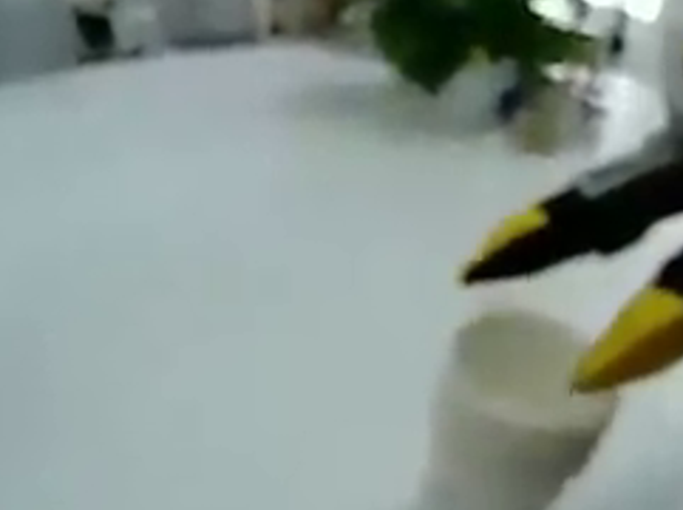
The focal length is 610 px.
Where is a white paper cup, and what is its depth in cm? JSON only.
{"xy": [511, 426], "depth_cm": 21.1}
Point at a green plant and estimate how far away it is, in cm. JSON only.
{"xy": [443, 7], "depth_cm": 73.4}
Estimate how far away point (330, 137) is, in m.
0.768
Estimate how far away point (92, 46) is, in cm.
239.4
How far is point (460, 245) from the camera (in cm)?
55.6
